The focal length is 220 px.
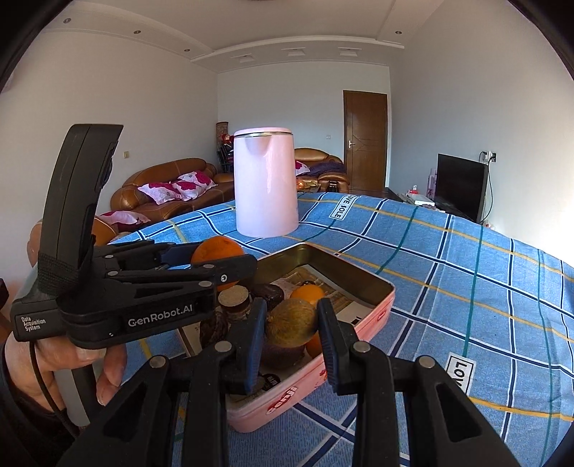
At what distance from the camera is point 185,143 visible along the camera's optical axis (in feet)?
10.165

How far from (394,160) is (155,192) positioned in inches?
153.77

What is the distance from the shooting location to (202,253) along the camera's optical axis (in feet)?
0.545

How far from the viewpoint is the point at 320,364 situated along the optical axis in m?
0.144

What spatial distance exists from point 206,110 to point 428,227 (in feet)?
14.588

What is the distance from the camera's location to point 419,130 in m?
2.291

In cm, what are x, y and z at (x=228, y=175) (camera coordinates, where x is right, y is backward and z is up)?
(-101.9, -345.1, 120.5)

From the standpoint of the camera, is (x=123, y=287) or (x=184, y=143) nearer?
(x=123, y=287)

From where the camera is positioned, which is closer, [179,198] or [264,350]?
[264,350]

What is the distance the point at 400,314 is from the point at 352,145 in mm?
4311

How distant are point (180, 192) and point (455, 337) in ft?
8.559

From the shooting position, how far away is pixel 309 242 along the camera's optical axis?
16.02 inches

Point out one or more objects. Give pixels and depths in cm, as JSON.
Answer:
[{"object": "brown kiwi", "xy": [291, 322], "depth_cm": 10.4}]

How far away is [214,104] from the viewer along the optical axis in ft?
11.903

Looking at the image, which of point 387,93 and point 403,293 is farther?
point 387,93

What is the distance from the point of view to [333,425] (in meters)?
0.124

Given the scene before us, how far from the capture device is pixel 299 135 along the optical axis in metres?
3.873

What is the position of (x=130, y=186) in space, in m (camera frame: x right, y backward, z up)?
(-1.805, -1.951, 0.688)
